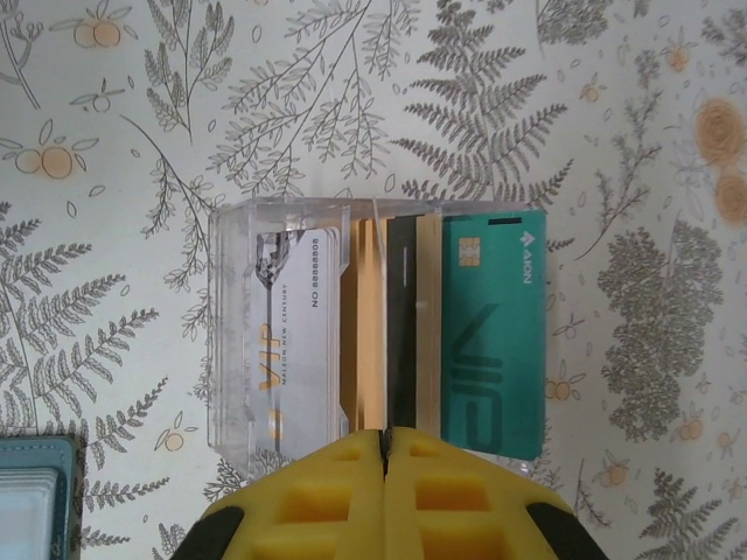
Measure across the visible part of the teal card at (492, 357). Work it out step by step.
Real span: about 8.8 cm
Edges: (492, 452), (494, 215)
Apparent span = sqrt((494 - 492)^2 + (452 - 215)^2) = 237 px
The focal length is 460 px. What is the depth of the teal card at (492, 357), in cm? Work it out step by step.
Depth = focal length * real span / apparent span = 460 * 8.8 / 237 = 17.1 cm
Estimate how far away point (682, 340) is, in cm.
26.6
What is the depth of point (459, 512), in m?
0.062
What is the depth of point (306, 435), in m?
0.166
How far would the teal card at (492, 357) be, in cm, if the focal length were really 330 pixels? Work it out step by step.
Depth = focal length * real span / apparent span = 330 * 8.8 / 237 = 12.3 cm
